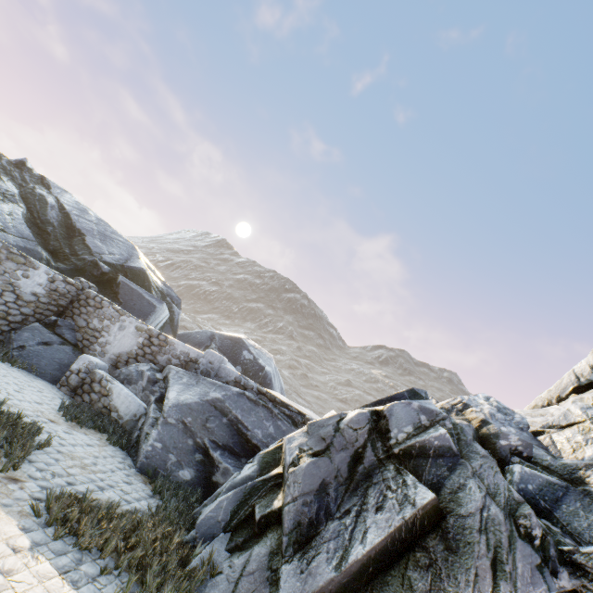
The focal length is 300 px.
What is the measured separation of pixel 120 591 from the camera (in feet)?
12.0

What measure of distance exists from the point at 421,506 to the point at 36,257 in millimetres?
14977

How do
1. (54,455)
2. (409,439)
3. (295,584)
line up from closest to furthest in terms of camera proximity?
(295,584) < (409,439) < (54,455)

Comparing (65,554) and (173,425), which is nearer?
(65,554)

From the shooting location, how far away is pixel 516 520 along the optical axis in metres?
3.80

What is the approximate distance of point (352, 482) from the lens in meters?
4.77

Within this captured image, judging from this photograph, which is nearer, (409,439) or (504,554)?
(504,554)

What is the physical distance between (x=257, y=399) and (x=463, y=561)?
19.8 feet

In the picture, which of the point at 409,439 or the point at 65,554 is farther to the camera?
the point at 409,439

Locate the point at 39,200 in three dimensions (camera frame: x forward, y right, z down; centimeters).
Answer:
(1494, -1295, -483)

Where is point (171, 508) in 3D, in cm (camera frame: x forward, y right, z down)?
(562, -236, 401)

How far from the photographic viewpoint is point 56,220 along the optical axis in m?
14.8

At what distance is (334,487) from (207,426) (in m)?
4.34

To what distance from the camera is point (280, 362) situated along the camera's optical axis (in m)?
59.0

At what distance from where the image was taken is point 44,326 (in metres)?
10.5

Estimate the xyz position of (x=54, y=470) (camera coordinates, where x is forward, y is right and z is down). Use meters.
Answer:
(5.21, -4.26, 3.05)

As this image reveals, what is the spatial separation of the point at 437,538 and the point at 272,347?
206 ft

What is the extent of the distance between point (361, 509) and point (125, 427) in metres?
6.83

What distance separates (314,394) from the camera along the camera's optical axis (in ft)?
167

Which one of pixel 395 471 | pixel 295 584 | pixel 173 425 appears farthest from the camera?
pixel 173 425

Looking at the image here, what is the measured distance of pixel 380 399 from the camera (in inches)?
263

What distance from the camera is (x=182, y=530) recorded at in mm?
5059

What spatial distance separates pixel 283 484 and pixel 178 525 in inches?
76.4
